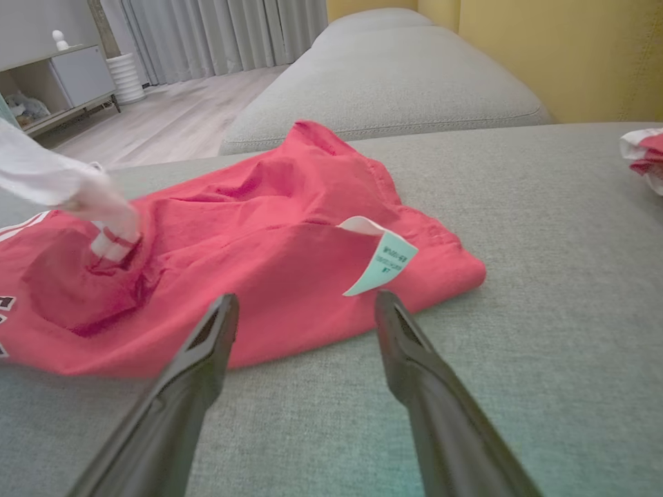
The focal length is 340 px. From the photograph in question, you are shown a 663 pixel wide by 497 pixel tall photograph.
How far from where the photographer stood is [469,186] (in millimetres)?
256

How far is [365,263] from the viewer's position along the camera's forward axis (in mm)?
164

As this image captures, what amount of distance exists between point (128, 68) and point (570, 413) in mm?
3594

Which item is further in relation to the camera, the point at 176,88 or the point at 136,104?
the point at 176,88

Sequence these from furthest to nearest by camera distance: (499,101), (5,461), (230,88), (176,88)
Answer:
(176,88)
(230,88)
(499,101)
(5,461)

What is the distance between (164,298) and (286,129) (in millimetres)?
455

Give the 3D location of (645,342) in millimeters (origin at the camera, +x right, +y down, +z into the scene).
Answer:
(131, 39, 145)

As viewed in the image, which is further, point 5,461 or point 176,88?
point 176,88

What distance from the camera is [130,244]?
19.0 cm

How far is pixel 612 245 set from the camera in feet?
0.630

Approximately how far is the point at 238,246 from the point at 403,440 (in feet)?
0.354

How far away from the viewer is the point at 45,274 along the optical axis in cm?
17.5

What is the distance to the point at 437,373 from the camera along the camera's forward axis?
0.074 metres

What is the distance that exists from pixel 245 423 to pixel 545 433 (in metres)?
0.113

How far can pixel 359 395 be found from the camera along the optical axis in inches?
5.38

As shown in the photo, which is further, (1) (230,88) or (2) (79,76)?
(1) (230,88)

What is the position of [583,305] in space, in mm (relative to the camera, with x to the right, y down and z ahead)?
(116, 26, 162)

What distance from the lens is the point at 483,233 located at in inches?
8.20

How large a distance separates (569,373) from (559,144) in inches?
9.60

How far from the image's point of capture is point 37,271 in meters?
0.175

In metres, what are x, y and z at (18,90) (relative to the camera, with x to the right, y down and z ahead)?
(-2.118, -1.089, 2.144)

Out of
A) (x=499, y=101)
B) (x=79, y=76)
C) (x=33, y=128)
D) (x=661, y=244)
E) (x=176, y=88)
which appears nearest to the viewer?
(x=661, y=244)

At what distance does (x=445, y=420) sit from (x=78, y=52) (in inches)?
124.08
